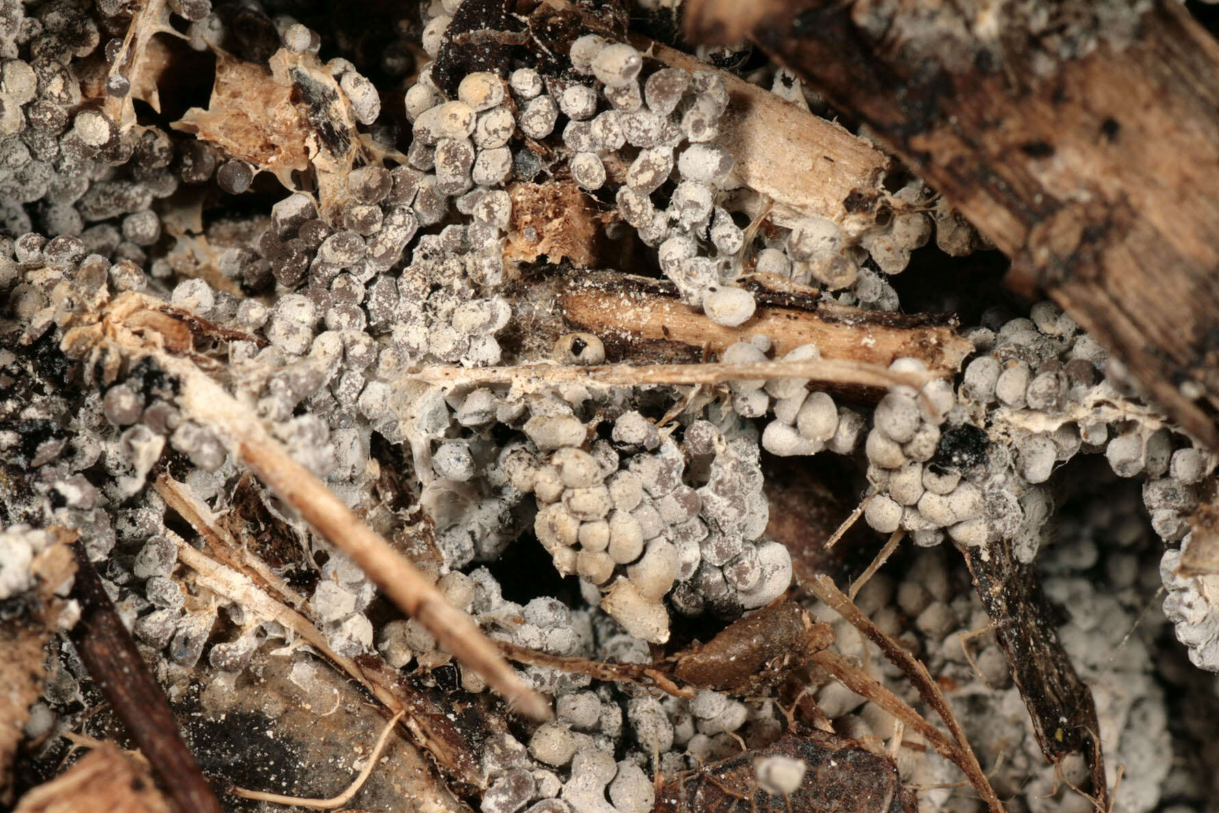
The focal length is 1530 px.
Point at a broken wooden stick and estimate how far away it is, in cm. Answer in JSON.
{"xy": [302, 490], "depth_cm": 3.0}
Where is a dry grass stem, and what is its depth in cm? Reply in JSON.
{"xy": [676, 373], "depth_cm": 3.4}
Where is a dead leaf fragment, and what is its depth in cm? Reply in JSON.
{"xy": [551, 223], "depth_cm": 3.6}
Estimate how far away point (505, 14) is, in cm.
3.5
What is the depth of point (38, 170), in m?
0.036
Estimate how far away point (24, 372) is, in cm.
3.3
